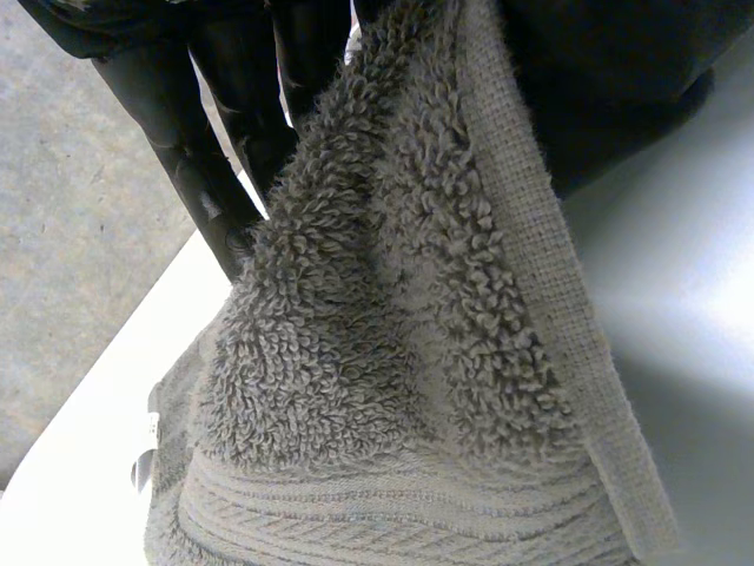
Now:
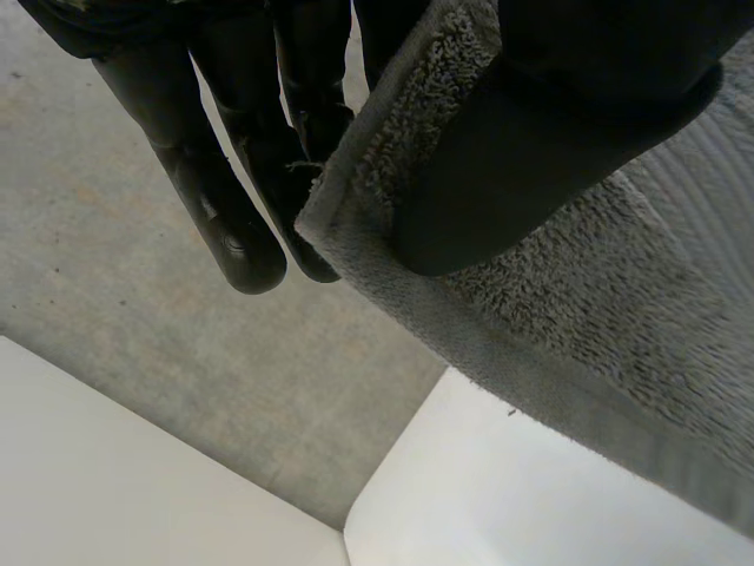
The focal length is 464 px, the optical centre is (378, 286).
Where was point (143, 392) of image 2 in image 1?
out of view
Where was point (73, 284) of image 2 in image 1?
out of view
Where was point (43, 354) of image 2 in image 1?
out of view
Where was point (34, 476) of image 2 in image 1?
out of view
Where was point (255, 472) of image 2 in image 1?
out of view
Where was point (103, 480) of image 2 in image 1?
out of view
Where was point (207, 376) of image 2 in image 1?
out of view
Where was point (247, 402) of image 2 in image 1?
out of view
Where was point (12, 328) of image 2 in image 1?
out of view
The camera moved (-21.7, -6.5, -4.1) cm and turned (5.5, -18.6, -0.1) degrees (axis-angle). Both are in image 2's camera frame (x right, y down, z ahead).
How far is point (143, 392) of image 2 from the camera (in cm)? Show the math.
Match in image 1: out of view, so can't triangulate
Depth ≈ 67.6 cm
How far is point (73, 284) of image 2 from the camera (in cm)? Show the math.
Match in image 1: out of view, so can't triangulate
Depth ≈ 64.4 cm
